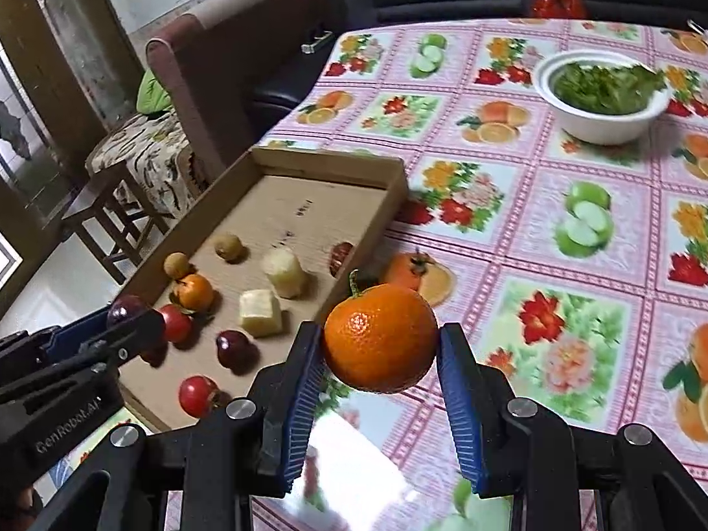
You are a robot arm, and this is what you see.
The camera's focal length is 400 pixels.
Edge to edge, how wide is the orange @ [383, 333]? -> 1.4 inches
